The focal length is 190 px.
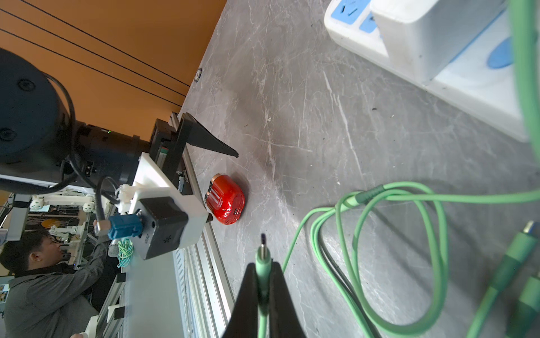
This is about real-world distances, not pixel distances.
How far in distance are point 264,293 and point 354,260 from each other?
0.106 metres

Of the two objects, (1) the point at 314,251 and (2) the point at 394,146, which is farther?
(1) the point at 314,251

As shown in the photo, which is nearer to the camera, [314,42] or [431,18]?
[431,18]

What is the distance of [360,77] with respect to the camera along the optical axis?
18.7cm

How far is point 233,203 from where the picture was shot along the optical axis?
0.257 meters

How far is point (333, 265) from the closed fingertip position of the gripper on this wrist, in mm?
103

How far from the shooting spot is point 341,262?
166mm

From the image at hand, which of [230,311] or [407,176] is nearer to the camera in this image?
[407,176]

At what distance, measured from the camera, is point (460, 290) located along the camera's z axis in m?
0.114

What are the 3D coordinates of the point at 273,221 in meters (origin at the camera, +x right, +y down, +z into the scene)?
(0.011, 0.064, 0.231)

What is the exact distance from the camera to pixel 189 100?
552 mm

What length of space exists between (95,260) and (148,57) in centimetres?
137.7

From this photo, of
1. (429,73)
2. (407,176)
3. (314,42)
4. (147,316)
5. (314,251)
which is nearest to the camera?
(429,73)

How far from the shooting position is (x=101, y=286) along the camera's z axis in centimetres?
123.2

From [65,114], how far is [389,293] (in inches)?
10.44

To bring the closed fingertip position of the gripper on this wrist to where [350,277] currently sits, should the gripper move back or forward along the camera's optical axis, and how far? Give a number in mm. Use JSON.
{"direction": "forward", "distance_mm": 48}

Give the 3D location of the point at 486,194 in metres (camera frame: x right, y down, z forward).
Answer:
(0.135, 0.017, 0.114)

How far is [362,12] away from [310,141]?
0.382ft

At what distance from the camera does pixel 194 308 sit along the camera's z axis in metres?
0.315

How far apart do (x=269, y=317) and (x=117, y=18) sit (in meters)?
0.657

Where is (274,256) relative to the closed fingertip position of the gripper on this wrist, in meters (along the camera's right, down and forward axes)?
(0.011, 0.048, 0.124)

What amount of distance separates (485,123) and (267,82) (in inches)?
9.55

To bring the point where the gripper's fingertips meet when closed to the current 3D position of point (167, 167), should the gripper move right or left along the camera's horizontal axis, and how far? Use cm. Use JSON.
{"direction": "left", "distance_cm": 10.1}

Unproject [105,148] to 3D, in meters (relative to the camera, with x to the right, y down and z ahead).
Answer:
(-0.149, -0.015, 0.178)

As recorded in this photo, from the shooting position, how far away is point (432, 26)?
0.091 metres

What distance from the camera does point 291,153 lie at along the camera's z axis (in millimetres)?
232

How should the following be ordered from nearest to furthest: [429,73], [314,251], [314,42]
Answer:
[429,73]
[314,251]
[314,42]
